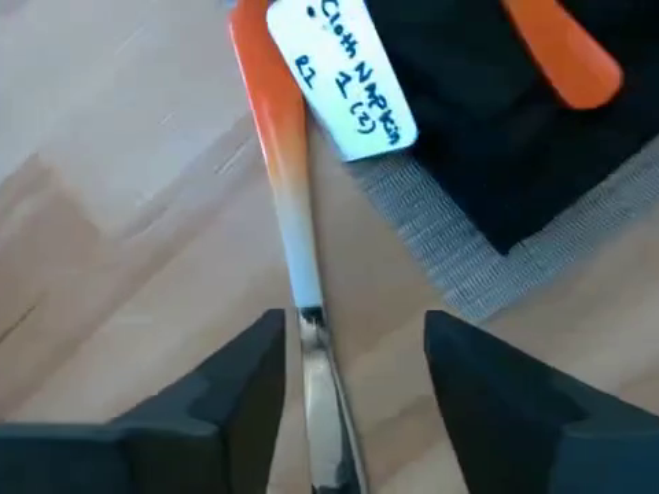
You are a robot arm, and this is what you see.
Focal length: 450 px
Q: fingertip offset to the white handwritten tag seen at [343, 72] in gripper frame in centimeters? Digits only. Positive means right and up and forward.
[-0.2, +6.0, +3.8]
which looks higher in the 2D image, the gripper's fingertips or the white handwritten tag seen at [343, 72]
the white handwritten tag seen at [343, 72]
